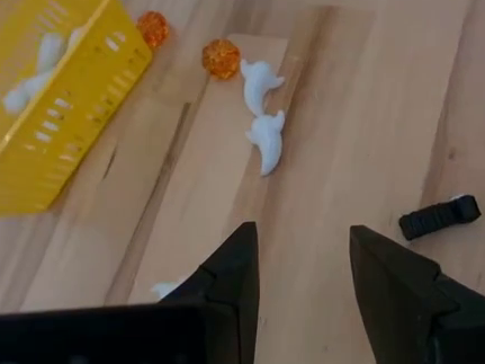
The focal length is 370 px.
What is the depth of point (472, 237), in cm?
16.4
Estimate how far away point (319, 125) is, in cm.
19.7
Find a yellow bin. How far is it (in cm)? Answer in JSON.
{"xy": [2, 156], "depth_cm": 18.1}
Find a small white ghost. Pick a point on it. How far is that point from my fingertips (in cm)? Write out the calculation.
Where the fingertips would meet: pixel (323, 244), depth ≈ 11.0 cm
Small white ghost: pixel (266, 132), depth ≈ 19.2 cm
Ahead = object depth - fingertip depth = 19.2 - 11.0 = 8.2 cm
Right of the fingertips ≈ -2.2 cm
Down from the fingertips ≈ -4.4 cm
Total distance = √(ahead² + right² + down²) = √(8.2² + (-2.2)² + (-4.4)²) = 9.6 cm
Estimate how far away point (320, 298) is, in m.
0.175
